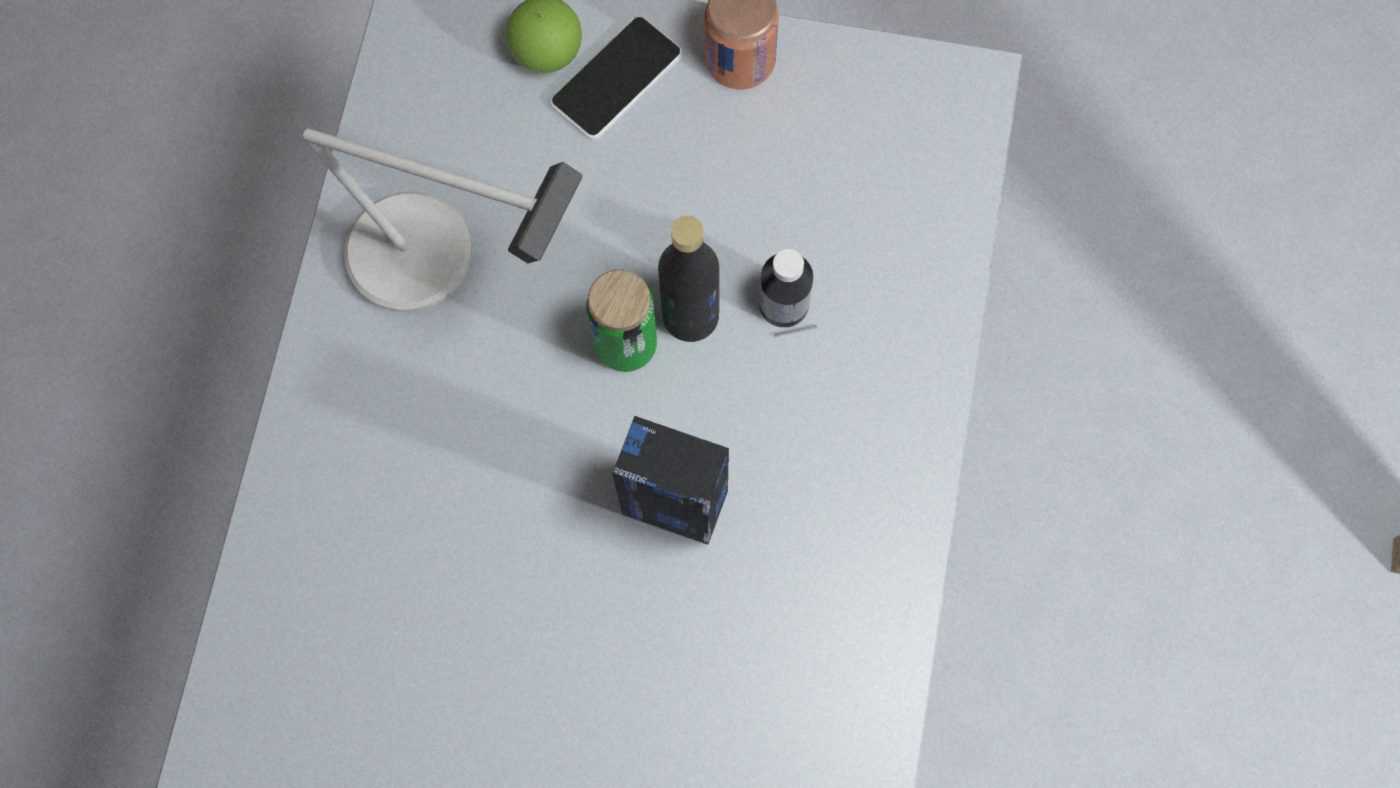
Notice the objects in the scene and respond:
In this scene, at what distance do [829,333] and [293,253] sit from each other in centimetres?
120.6

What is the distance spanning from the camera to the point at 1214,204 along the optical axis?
265.0cm

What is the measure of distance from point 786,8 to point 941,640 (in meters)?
1.077

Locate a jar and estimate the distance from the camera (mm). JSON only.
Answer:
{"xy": [740, 41], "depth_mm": 1721}

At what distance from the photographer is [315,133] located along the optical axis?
153.9cm

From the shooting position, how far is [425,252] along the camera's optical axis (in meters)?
1.751

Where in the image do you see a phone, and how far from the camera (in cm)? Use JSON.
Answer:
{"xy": [616, 77], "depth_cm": 182.0}

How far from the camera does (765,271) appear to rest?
1.665m

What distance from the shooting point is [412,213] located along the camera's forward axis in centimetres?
176.4

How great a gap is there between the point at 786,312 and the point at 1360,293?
1.316 metres

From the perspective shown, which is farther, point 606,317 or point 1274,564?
point 1274,564

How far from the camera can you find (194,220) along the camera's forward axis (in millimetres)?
2659

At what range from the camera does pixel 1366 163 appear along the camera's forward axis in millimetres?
2668

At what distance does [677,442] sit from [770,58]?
0.489 meters

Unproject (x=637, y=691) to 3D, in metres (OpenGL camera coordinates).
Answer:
(-0.062, -0.293, -1.631)

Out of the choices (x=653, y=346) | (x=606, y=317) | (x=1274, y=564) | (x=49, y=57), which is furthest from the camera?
(x=49, y=57)

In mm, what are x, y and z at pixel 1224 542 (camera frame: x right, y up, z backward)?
(789, -223, -2488)

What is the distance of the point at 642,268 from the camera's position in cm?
176.2

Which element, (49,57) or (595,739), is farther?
(49,57)
